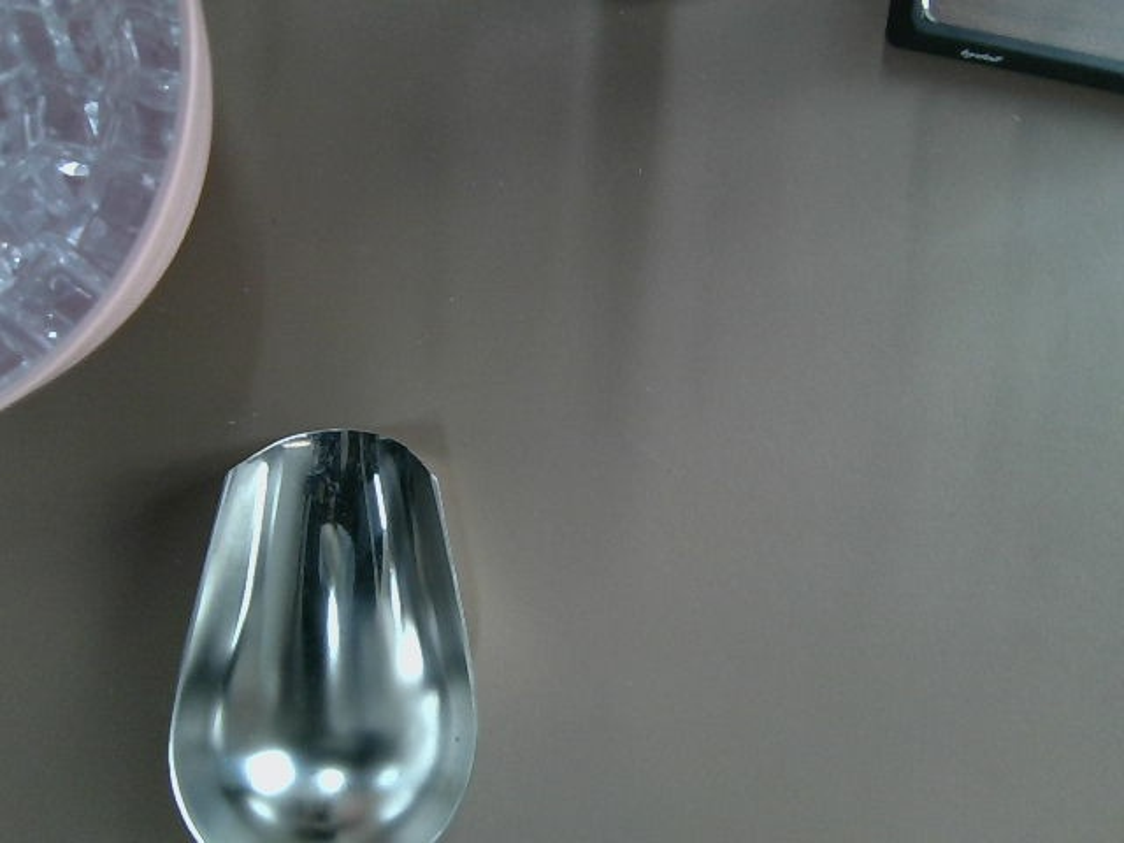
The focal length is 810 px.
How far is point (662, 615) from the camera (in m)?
0.306
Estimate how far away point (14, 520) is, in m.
0.279
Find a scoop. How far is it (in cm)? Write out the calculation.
Pixel: (325, 712)
Edges: (188, 636), (466, 636)
Apparent size = 466 − 188 = 278 px
Actual size ≈ 8.8 cm
Depth = focal length × actual size / apparent size = 810 × 8.8 / 278 = 25.6 cm
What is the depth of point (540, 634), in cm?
30.2
